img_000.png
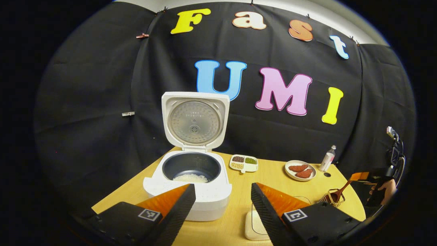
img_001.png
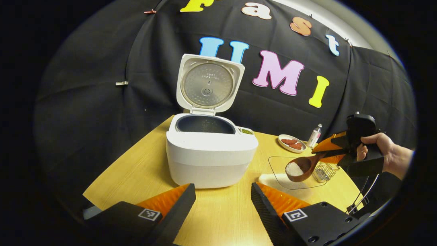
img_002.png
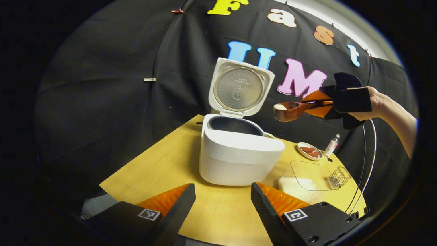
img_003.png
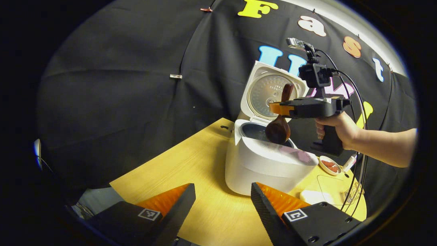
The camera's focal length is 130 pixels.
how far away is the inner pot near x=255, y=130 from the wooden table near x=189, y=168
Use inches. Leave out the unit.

11.9

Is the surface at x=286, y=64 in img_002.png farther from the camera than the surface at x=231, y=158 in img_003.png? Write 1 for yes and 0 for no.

1

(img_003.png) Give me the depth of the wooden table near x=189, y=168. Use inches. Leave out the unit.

14.8

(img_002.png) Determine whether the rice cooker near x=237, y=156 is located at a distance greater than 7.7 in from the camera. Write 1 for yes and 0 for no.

1

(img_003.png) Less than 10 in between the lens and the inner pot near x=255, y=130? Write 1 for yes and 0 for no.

0

